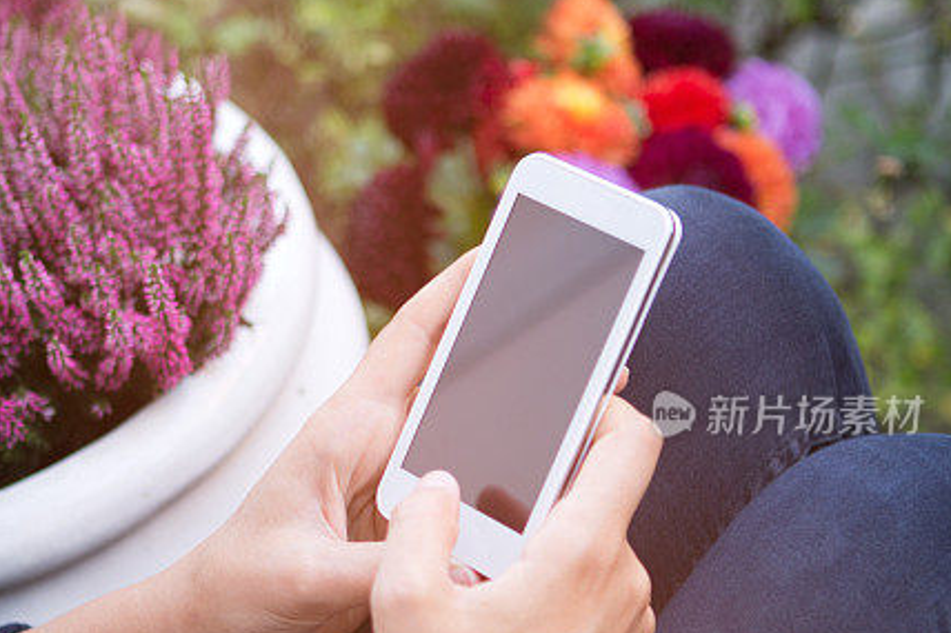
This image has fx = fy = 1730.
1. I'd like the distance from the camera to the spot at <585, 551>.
52.1 centimetres.
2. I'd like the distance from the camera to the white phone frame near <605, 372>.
57.8 centimetres.
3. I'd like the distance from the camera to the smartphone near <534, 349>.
59.4 centimetres.
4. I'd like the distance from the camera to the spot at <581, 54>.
79.9 centimetres.
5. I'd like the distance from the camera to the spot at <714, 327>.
63.7 centimetres.
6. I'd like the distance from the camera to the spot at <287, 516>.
57.4 centimetres.
